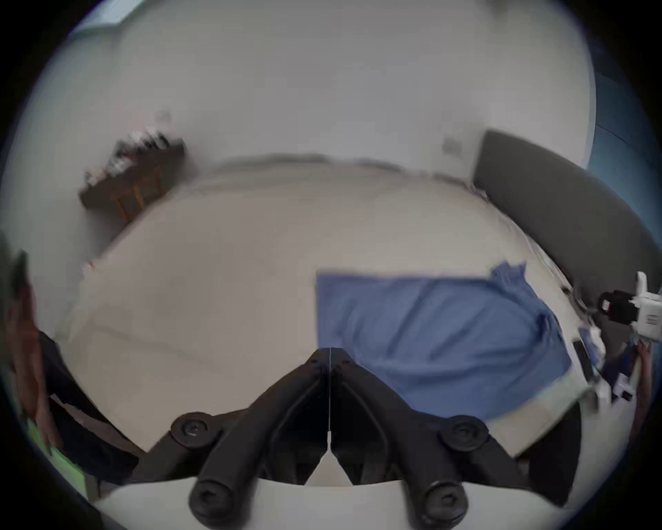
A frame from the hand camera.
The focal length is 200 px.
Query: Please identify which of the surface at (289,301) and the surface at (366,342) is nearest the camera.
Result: The surface at (366,342).
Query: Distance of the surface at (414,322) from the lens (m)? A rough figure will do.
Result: 0.37 m.
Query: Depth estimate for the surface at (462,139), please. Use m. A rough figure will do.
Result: 1.04 m.
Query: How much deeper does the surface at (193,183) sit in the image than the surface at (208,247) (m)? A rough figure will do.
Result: 0.41 m.
